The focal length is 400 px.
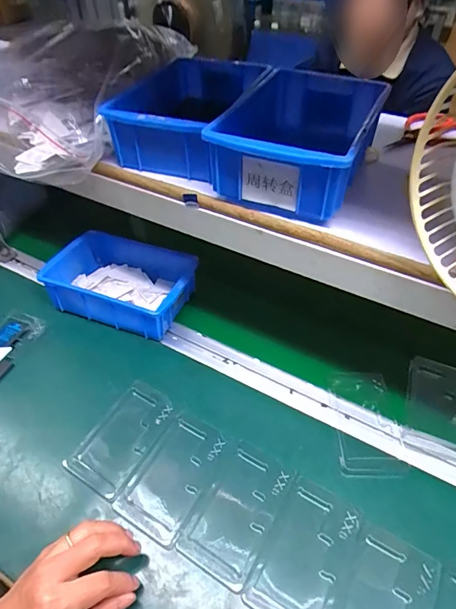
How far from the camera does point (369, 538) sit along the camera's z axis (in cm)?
39.4

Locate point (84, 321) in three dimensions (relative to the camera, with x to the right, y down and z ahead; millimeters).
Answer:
(-212, 25, 594)

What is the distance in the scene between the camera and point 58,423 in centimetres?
65.2

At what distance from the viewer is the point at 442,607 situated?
0.356 m

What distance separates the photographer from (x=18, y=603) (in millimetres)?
319

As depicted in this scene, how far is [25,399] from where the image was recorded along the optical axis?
2.039 ft

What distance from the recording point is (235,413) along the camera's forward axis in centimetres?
48.8

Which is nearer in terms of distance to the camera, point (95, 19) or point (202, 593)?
point (202, 593)

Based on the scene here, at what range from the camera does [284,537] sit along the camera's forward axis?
1.309 feet

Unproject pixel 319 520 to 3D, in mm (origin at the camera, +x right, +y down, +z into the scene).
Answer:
(92, 218, 405)

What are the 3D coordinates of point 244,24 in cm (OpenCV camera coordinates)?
(4.5, -77.6, 111.2)

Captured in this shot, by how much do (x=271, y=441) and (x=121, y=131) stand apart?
37.1 centimetres

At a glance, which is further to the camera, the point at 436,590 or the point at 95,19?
the point at 95,19

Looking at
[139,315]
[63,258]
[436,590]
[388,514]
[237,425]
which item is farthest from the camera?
[63,258]

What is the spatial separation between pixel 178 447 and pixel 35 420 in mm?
314

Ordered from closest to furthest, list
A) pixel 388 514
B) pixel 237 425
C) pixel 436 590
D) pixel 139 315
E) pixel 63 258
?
pixel 436 590, pixel 388 514, pixel 237 425, pixel 139 315, pixel 63 258

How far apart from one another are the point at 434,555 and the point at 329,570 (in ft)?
0.335

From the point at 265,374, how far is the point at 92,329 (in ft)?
0.850

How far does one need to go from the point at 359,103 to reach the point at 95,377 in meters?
0.516

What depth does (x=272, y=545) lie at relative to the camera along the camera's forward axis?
0.395m

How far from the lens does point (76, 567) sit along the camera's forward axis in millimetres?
333

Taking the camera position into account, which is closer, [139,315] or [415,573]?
[415,573]

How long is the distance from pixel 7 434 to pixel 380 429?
1.849 feet
